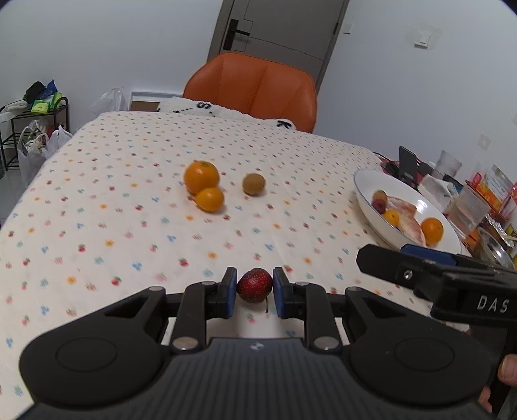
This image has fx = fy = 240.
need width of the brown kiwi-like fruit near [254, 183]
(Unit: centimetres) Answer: About 2.7 cm
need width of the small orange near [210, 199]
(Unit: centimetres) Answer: About 2.7 cm
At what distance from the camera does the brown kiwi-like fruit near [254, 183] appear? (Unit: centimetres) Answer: About 27.4 cm
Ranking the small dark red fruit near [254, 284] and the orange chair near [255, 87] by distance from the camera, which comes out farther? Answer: The orange chair
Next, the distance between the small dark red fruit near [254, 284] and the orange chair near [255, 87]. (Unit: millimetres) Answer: About 827 mm
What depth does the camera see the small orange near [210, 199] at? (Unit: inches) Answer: About 9.1 in
